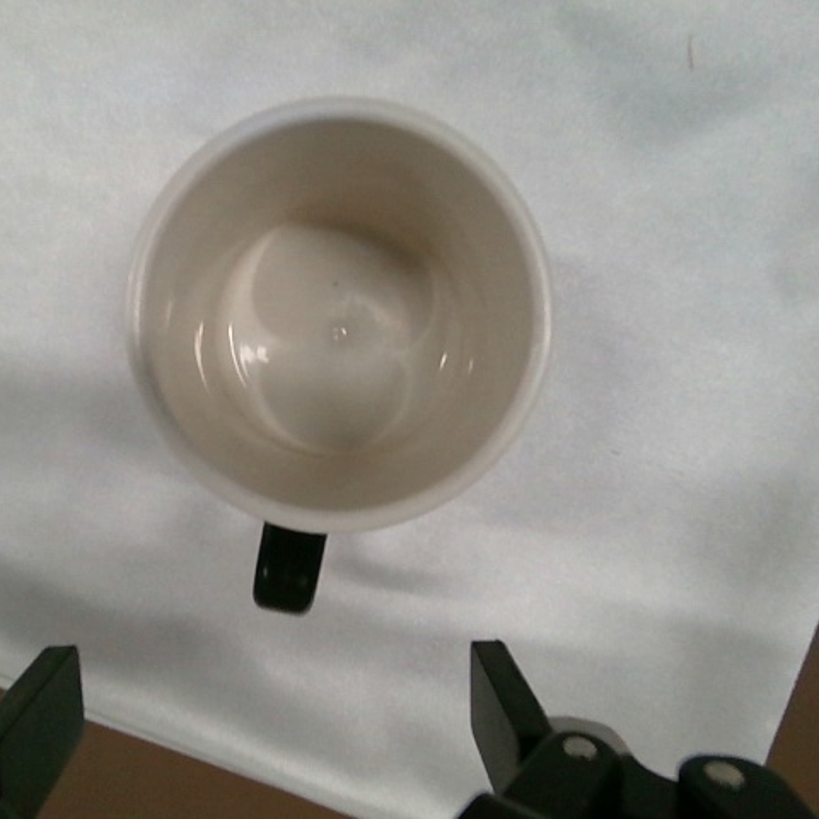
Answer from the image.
The off-center distance of the white mug seen at (338,289) from the gripper centerline is 2 centimetres right.
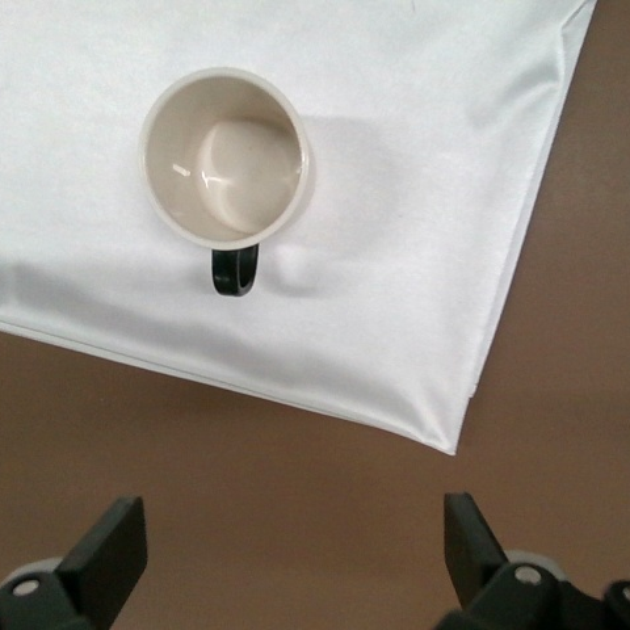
The off-center distance of the white mug seen at (226,158) from the gripper centerline is 6 centimetres left.
